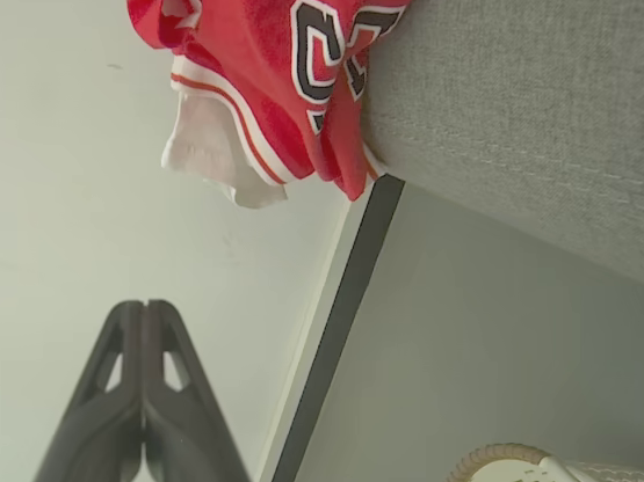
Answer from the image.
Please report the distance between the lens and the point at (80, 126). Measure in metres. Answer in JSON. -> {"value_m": 0.563}
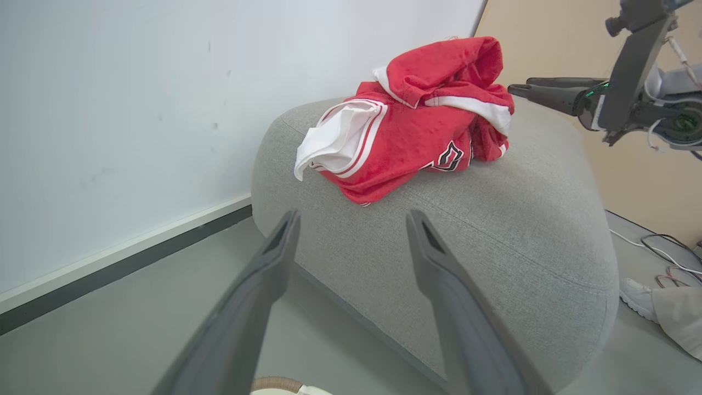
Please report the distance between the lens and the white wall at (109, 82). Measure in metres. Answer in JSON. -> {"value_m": 0.327}
